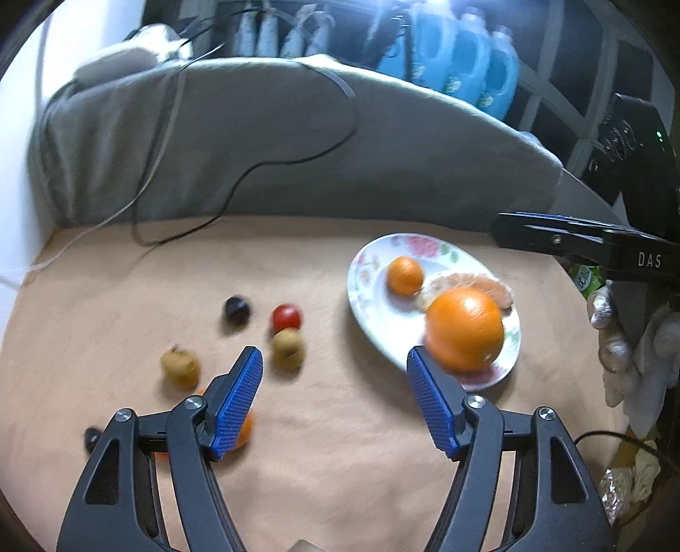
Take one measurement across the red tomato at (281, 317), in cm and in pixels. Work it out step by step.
Real span ≈ 2.3 cm
Edges: (271, 320), (301, 314)
Span in the image = √((301 - 271)² + (320 - 314)²) = 31 px
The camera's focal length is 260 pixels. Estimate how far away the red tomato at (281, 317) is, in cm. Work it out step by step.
Depth = focal length · real span / span in the image = 260 · 2.3 / 31 = 19.3 cm
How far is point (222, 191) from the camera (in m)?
0.27
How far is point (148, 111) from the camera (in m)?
0.17
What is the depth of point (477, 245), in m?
0.35
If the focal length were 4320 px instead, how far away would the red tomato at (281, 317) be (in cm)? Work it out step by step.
Depth = focal length · real span / span in the image = 4320 · 2.3 / 31 = 320.5 cm
